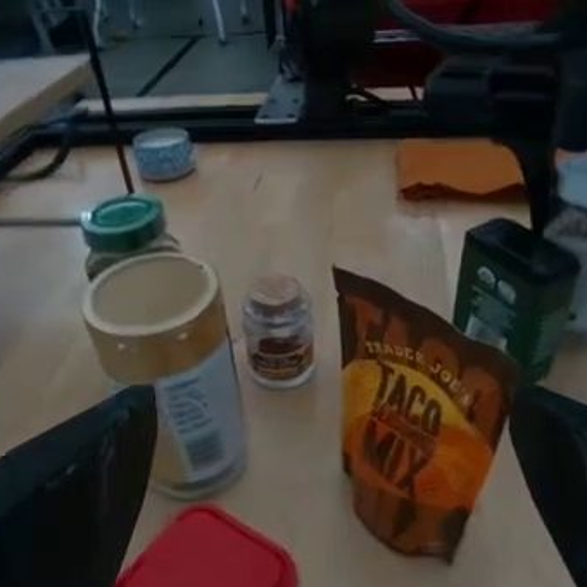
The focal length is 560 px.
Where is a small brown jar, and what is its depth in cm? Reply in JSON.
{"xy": [278, 334], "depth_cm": 32.3}
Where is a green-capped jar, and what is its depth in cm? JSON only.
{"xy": [126, 233], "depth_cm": 29.8}
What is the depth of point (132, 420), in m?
0.092
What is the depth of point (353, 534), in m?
0.265
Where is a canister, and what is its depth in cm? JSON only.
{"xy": [152, 304], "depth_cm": 25.1}
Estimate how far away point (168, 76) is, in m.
3.303
